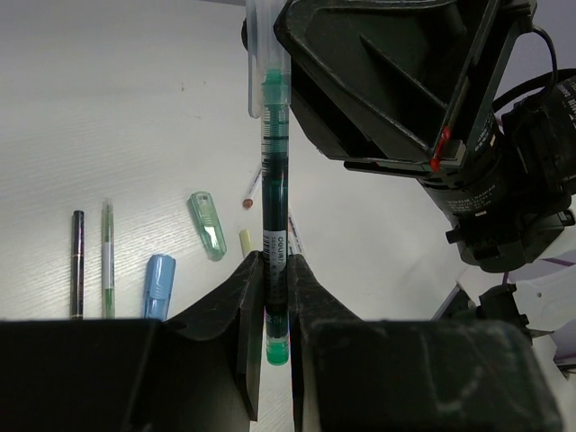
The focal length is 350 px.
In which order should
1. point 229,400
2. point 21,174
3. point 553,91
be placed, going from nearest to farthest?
1. point 229,400
2. point 553,91
3. point 21,174

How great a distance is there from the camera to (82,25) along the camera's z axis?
0.462 m

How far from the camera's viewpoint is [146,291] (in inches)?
13.85

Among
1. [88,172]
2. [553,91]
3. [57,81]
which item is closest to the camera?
[553,91]

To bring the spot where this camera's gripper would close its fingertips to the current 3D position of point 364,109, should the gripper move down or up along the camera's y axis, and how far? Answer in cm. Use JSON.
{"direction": "up", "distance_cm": 5.7}

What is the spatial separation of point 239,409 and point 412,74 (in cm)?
13.9

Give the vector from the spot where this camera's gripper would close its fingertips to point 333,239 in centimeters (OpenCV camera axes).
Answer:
(7.2, 1.3, 39.6)

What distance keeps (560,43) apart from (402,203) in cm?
38.7

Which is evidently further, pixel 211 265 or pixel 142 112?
pixel 142 112

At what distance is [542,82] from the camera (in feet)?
0.679

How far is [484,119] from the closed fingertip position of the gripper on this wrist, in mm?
115

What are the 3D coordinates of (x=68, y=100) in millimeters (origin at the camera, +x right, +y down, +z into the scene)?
(-256, -140, 403)

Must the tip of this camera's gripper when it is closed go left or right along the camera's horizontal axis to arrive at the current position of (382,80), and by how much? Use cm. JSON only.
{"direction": "right", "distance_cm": 4.1}

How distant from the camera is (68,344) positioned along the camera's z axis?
3.3 centimetres

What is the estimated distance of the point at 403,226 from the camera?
2.193 feet

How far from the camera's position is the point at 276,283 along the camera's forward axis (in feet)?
0.437

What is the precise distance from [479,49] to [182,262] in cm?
33.5

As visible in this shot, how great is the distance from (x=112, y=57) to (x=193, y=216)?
24.9 cm

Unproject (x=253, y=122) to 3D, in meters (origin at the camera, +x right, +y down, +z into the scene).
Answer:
(-0.060, -0.158, 0.566)

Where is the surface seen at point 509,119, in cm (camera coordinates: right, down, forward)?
(13.1, -6.1, 20.9)

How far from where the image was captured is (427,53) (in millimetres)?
152

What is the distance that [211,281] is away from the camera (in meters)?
0.401

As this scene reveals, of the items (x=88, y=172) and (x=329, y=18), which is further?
(x=88, y=172)

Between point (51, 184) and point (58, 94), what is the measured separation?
0.393 ft

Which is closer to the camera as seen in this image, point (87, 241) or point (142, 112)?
point (87, 241)

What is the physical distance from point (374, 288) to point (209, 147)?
32.6 centimetres

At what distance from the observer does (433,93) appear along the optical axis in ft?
0.493
